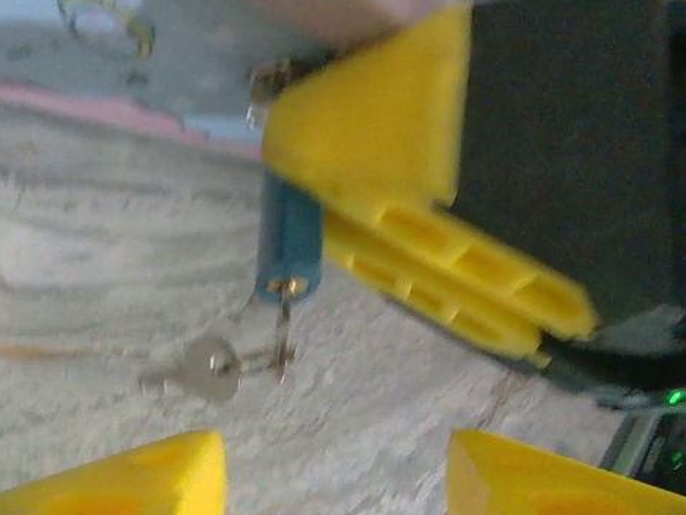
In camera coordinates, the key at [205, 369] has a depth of 15 centimetres.
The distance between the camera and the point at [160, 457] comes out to 8 centimetres.
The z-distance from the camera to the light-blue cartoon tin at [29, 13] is 9 centimetres.
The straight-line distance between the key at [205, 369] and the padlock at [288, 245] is 7 centimetres.
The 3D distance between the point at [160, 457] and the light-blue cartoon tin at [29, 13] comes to 7 centimetres.
